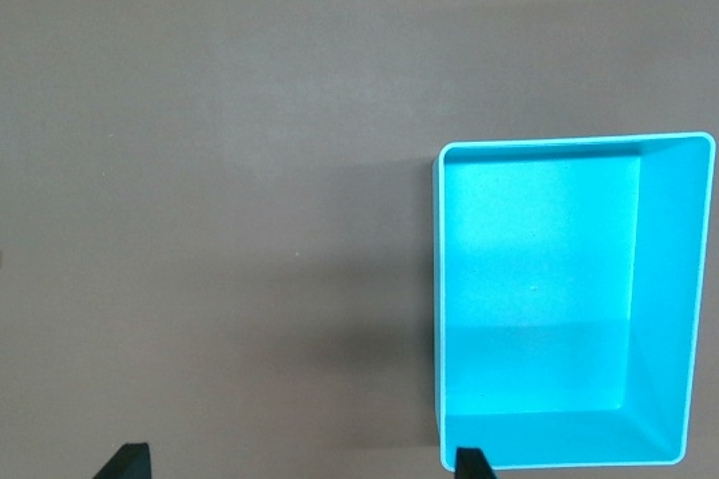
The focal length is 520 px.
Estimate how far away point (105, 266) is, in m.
0.584
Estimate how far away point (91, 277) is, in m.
0.587
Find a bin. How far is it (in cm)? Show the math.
Position in the image: (441, 297)
Endpoints: (435, 304), (700, 299)
Apparent size = √((700 - 435)² + (304 - 299)²) = 265 px
True size ≈ 24.7 cm
Distance = focal length · true size / apparent size = 520 · 24.7 / 265 = 48.5 cm
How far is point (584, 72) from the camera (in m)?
0.532
